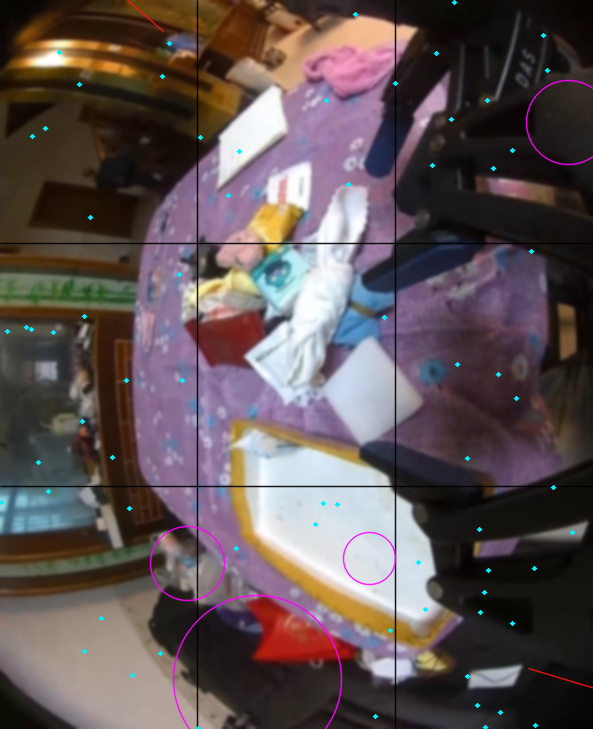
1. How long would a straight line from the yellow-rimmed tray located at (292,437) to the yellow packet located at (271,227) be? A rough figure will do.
23 cm
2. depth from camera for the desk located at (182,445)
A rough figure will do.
52 cm
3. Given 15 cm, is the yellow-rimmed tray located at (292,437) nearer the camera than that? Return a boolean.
false
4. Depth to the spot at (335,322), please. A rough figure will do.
24 cm
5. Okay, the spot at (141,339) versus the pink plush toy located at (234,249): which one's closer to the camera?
the pink plush toy located at (234,249)
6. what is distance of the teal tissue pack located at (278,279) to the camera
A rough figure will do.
27 cm
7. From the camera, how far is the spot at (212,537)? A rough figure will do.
44 cm
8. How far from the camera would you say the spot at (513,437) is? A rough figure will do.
16 cm
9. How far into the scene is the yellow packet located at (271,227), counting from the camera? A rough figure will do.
29 cm
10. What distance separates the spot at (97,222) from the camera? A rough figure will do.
316 cm
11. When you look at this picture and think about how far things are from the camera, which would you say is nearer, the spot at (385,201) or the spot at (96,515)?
the spot at (385,201)
